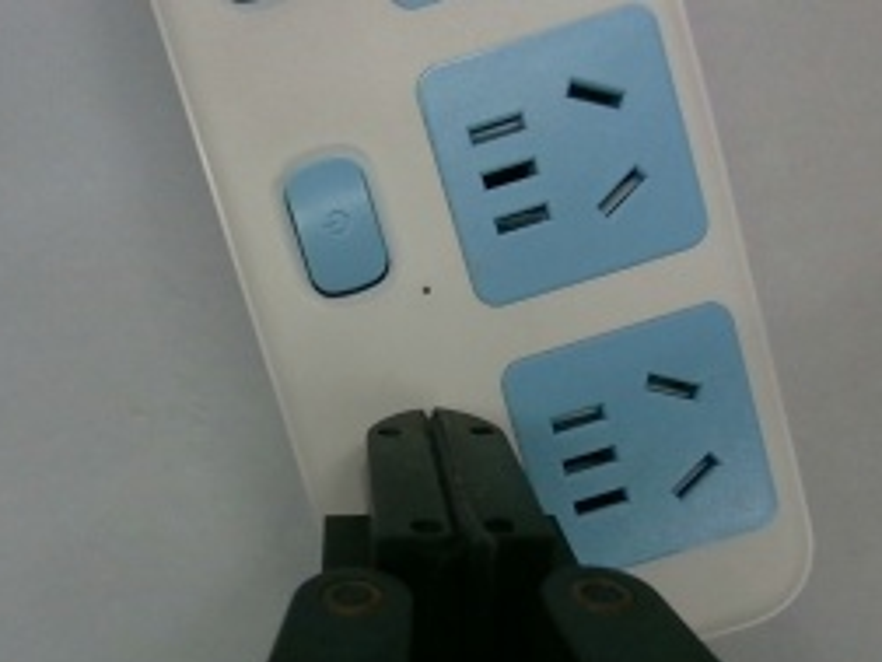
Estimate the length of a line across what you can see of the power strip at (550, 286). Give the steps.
Real size ≈ 6.8 cm
Edge pixels: (266, 361), (740, 237)
Size in the image = √((740 - 266)² + (361 - 237)²) = 490 px
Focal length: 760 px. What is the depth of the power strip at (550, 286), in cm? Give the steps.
Distance from the camera = focal length · real size / size in the image = 760 · 6.8 / 490 = 10.5 cm
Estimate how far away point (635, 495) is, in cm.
11.0
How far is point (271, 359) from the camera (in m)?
0.108
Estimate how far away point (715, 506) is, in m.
0.110
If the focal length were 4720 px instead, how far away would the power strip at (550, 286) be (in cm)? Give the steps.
Distance from the camera = focal length · real size / size in the image = 4720 · 6.8 / 490 = 65.5 cm
